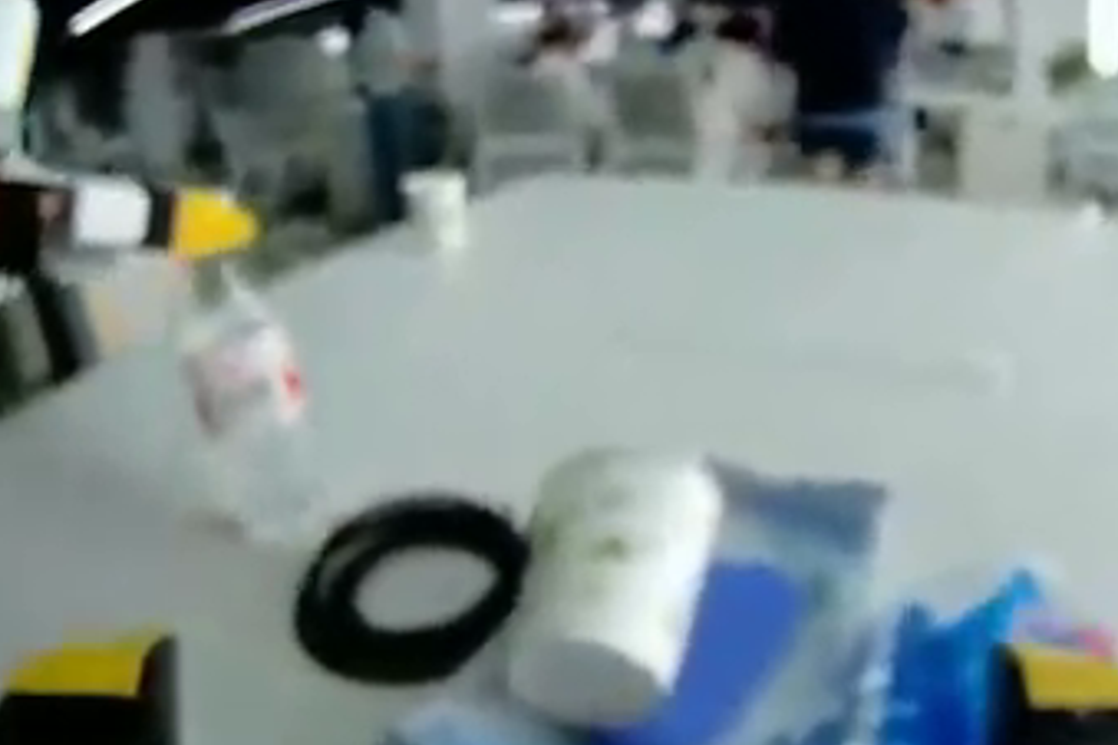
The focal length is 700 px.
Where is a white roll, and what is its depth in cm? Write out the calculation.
Position in the image: (628, 522)
Opposite edges: (529, 573), (698, 604)
Apparent span = √((698 − 529)² + (604 − 573)²) = 172 px
Actual span ≈ 5.6 cm
Distance = focal length × actual span / apparent span = 700 × 5.6 / 172 = 22.8 cm
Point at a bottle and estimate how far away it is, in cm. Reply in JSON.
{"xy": [232, 341], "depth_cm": 30.6}
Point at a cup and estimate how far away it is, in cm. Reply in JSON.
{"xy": [440, 209], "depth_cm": 80.6}
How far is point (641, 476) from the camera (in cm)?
23.9
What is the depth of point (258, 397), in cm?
31.2
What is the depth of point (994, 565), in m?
0.270
